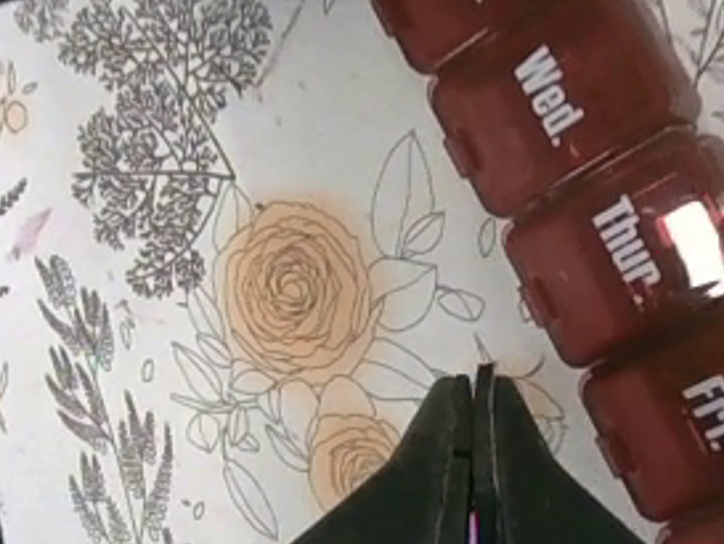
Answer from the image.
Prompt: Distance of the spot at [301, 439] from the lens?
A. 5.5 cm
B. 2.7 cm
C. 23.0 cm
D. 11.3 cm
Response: C.

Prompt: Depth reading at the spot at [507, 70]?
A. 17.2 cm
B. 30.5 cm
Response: A.

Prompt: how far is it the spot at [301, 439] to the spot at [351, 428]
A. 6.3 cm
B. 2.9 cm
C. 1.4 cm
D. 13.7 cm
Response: C.

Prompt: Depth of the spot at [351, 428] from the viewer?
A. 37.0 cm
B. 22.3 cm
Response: B.

